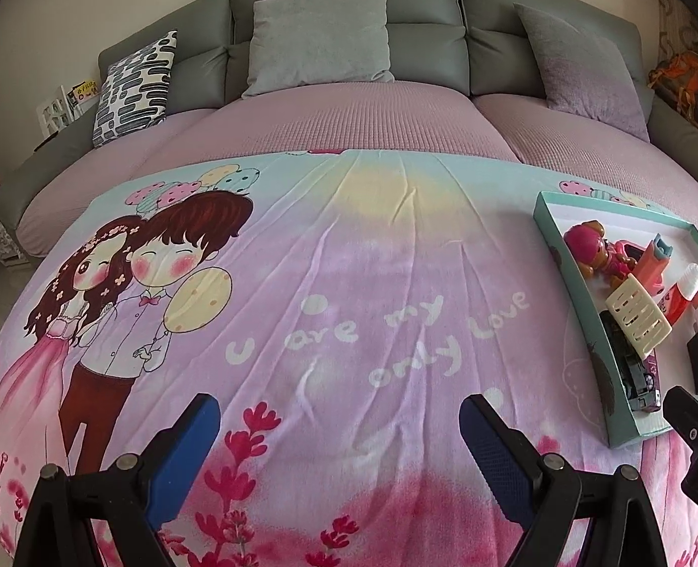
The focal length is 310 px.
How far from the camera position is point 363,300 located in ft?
0.71

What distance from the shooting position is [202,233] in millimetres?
281

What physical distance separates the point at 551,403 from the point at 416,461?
3.63 inches

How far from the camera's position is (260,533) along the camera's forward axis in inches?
4.52

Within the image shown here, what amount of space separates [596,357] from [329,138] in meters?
0.44

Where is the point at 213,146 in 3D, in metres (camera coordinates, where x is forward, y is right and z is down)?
(0.487, -0.242, -0.256)

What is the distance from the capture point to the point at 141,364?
0.622 ft

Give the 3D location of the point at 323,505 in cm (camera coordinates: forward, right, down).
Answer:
(12.6, -1.2, 11.1)

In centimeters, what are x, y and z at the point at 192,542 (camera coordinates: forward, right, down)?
(10.7, -8.5, 13.8)

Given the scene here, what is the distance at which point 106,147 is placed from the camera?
76.6cm

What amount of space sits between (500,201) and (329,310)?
0.21 m

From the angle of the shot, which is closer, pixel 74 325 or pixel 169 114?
pixel 74 325

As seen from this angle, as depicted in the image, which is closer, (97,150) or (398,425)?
(398,425)

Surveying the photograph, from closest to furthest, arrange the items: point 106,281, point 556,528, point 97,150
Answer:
point 556,528, point 106,281, point 97,150

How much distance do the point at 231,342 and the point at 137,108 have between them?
1.04 m

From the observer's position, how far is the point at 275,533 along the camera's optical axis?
4.54 inches

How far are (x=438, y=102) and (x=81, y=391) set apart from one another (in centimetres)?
73.2

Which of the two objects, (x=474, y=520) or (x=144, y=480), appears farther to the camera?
(x=474, y=520)

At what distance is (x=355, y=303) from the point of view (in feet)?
0.70

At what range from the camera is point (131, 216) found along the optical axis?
1.072 feet

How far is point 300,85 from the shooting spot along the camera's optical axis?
26.90 inches

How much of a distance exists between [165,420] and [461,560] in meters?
0.19

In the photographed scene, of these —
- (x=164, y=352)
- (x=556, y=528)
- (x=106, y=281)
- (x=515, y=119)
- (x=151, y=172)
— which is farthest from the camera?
(x=515, y=119)
